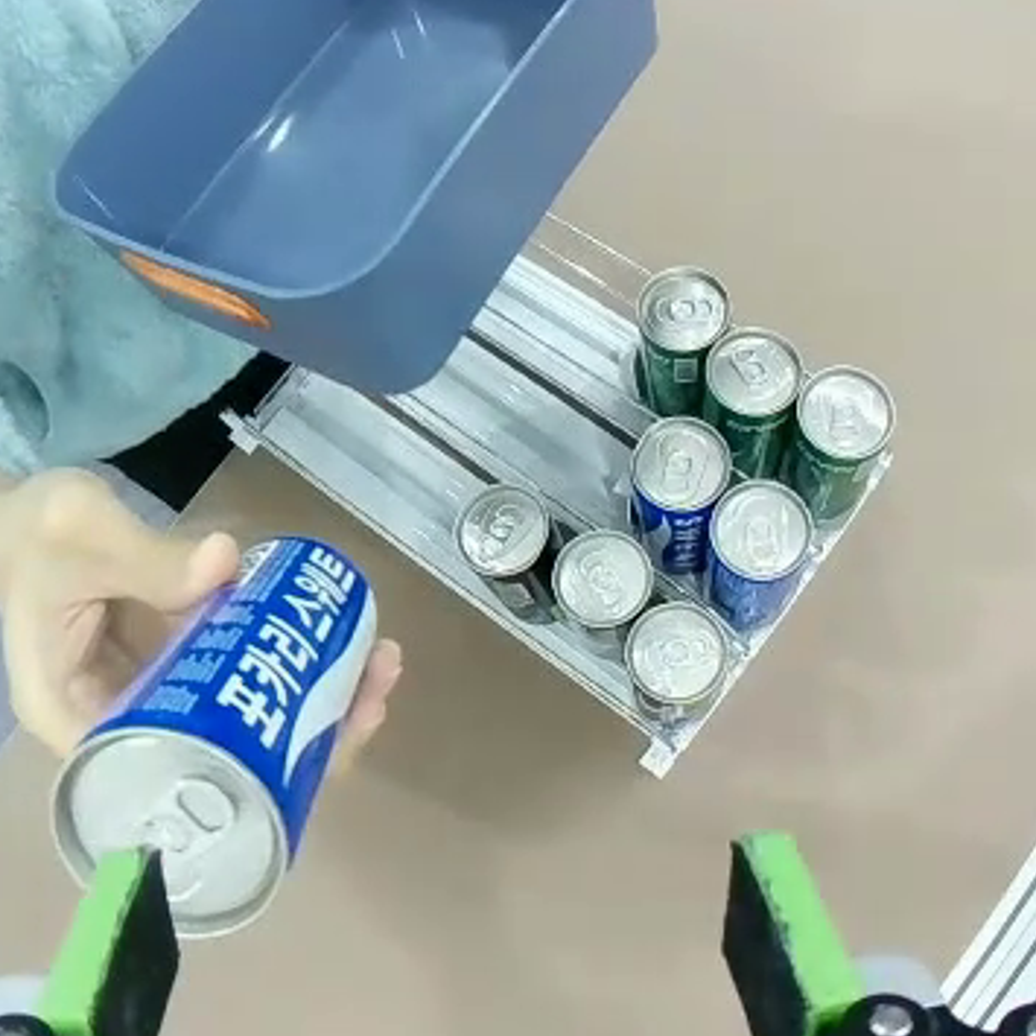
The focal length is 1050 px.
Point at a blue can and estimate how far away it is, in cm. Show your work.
Pixel: (684, 465)
Opposite edges: (634, 496), (719, 496)
Apparent size = 719 − 634 = 85 px
True size ≈ 4.3 cm
Depth = focal length × true size / apparent size = 1050 × 4.3 / 85 = 53.1 cm
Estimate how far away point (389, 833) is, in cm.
64.2
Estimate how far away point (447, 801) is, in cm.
64.1
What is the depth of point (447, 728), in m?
0.654
